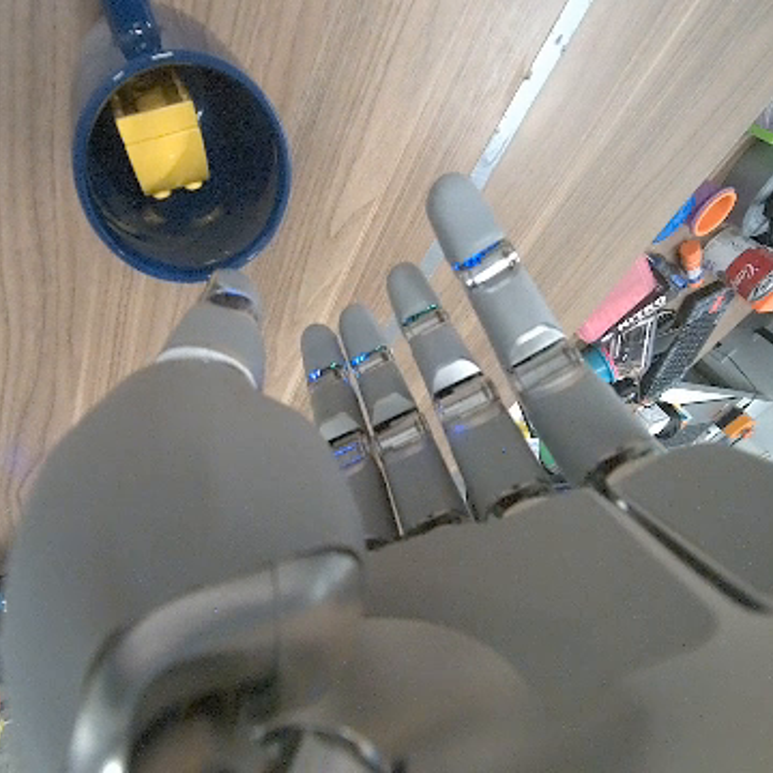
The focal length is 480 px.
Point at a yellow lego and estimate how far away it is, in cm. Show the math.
Location: (153, 106)
Edge pixels: (127, 148), (197, 120)
Span in the image = sqrt((197 - 127)^2 + (148 - 120)^2) = 75 px
Physical span: about 3.1 cm
Distance from the camera = focal length * physical span / span in the image = 480 * 3.1 / 75 = 19.8 cm
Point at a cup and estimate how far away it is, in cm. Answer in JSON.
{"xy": [185, 235], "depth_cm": 22.5}
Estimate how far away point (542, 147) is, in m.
0.37
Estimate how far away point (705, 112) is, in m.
0.41
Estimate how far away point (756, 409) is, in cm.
166.6
